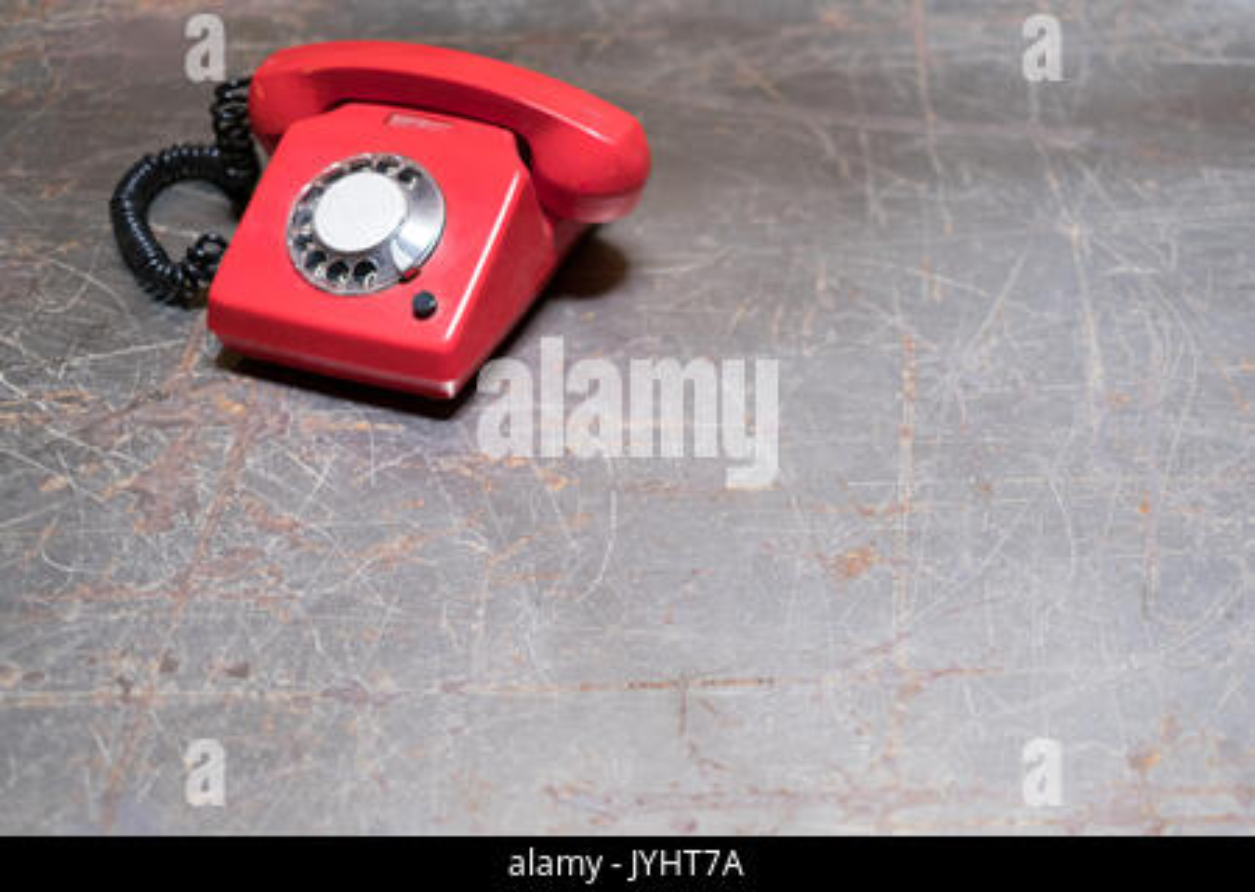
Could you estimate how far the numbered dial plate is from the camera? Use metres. 0.977
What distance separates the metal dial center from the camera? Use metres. 0.980
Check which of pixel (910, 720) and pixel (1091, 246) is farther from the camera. pixel (1091, 246)
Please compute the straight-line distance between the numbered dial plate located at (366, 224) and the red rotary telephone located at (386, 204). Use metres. 0.015
